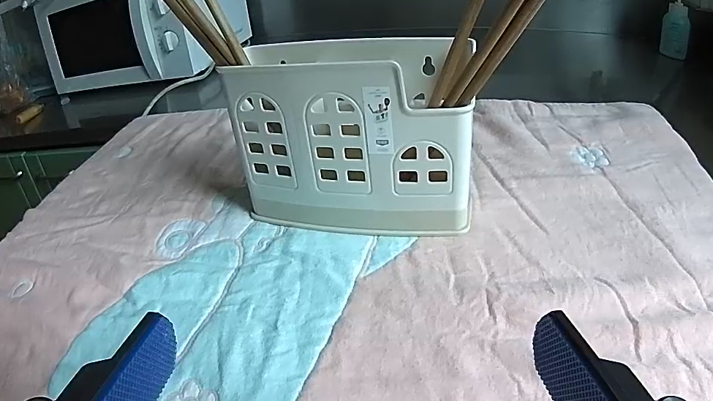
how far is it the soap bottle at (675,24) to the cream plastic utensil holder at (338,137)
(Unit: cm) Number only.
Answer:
88.7
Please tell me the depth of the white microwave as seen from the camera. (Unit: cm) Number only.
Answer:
81.0
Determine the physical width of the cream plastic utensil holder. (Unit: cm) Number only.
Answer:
18.5
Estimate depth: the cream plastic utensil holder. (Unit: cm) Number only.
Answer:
32.7
